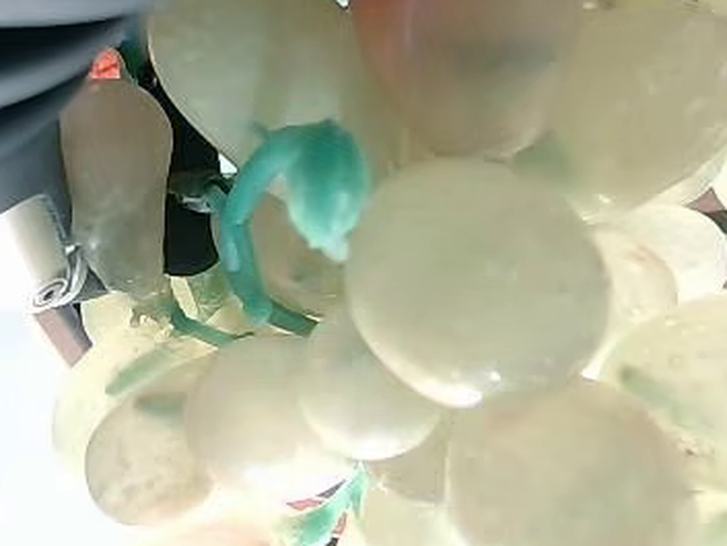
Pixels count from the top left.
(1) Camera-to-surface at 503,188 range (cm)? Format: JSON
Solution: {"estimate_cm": 7.1}
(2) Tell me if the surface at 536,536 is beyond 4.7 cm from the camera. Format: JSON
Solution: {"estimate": true}
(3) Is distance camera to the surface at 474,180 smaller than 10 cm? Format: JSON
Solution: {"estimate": true}
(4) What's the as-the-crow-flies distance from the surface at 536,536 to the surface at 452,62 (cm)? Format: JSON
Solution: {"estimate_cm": 4.9}
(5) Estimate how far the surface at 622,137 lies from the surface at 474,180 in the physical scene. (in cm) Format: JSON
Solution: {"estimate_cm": 2.3}
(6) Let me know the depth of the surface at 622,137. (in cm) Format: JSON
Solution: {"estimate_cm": 8.1}
